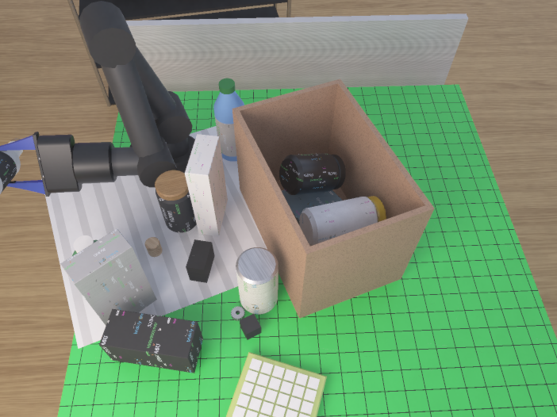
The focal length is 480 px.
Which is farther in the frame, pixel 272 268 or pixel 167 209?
pixel 167 209

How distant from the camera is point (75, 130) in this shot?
2.292 meters

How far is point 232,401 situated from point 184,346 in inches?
4.47

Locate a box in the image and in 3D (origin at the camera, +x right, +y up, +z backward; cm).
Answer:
[152,340], at (-18.9, -19.9, -72.2)

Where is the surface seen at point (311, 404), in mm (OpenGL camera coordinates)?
(50, -297, -726)

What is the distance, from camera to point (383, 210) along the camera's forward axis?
0.789 m

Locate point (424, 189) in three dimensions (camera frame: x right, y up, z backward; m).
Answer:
(0.298, 0.040, -0.988)

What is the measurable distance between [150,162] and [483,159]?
0.690 m

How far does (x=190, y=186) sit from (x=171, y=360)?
0.276 meters

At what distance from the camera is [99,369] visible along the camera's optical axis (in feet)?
2.528

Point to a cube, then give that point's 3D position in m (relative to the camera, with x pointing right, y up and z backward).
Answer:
(250, 327), at (-0.046, -0.194, -0.786)

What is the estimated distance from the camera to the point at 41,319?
5.727 ft

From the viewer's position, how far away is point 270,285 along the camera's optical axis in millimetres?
749

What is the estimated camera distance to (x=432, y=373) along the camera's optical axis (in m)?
0.772

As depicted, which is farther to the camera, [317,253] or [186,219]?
[186,219]

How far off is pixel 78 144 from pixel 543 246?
5.924ft

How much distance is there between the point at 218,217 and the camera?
2.929 ft

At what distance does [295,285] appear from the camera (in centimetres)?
76.8

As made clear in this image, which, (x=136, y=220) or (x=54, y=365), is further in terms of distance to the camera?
(x=54, y=365)
